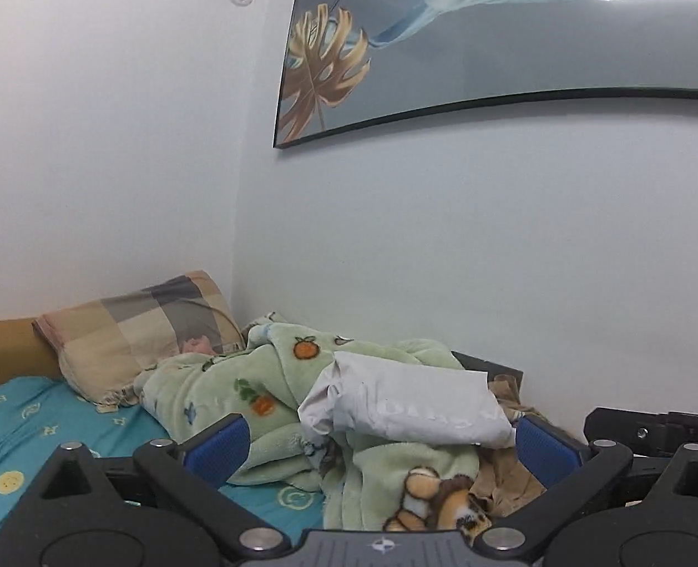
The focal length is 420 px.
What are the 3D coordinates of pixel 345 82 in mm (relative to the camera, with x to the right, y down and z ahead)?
(-17, -543, 1026)

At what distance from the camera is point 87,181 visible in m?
1.244

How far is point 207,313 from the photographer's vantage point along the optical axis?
4.690 ft

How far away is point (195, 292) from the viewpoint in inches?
57.09

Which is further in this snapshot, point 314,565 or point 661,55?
point 661,55

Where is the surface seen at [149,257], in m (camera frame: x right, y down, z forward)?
(-0.755, -0.109, 1.439)

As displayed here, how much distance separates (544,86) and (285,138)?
0.821m

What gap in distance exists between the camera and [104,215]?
130.5cm

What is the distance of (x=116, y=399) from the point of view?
3.344 feet

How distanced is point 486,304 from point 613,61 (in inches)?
20.68

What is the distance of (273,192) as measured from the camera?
4.393 feet

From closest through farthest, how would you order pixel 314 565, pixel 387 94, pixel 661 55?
pixel 314 565 → pixel 661 55 → pixel 387 94

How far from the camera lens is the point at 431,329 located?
86.9cm

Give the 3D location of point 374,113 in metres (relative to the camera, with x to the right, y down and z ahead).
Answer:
(0.056, -0.414, 0.947)

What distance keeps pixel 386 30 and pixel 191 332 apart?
1.106m

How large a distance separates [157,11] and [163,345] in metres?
1.312

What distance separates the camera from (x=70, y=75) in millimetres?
1117

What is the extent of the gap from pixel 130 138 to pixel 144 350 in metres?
0.779

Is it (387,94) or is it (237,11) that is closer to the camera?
(387,94)

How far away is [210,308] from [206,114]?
30.71 inches

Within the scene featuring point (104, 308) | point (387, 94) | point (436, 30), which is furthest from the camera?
point (104, 308)

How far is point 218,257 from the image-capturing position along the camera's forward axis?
1632 mm

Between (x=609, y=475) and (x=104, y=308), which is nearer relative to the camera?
(x=609, y=475)
